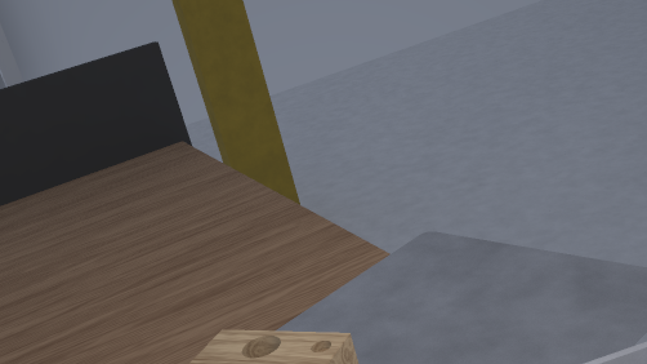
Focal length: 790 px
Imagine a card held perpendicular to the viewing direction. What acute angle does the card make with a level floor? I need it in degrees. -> 72°
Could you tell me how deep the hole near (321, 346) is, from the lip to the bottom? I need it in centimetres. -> 0.5 centimeters
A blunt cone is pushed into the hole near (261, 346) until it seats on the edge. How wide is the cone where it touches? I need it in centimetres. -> 2.3 centimeters
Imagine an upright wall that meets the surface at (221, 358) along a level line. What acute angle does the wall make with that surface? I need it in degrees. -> 90°
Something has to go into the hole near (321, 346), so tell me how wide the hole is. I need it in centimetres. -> 1.2 centimeters
